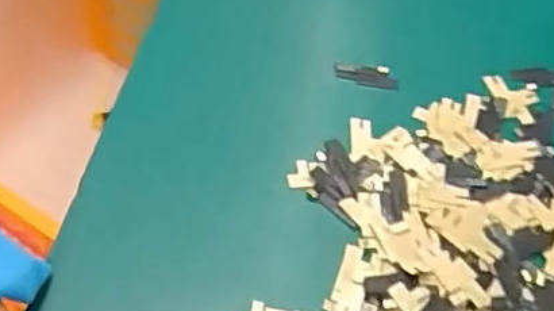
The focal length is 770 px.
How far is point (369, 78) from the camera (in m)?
0.487
